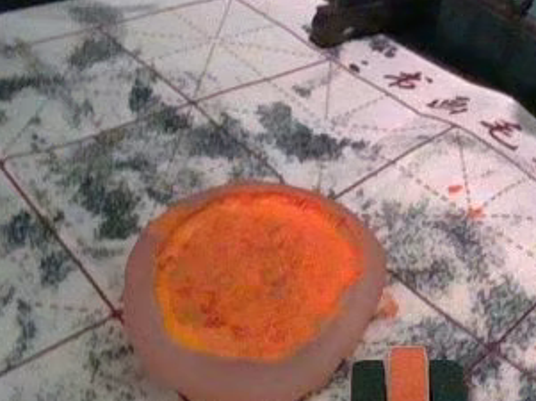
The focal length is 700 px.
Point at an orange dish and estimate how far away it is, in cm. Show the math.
Pixel: (253, 286)
Opposite edges: (141, 235), (351, 348)
Size in pixels = √((351 - 141)² + (348 - 235)²) = 238 px
Physical size ≈ 9.1 cm
Distance = focal length × physical size / size in pixels = 700 × 9.1 / 238 = 26.8 cm
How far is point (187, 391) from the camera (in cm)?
22.4
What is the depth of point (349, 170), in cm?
34.4
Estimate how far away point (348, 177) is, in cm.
34.0
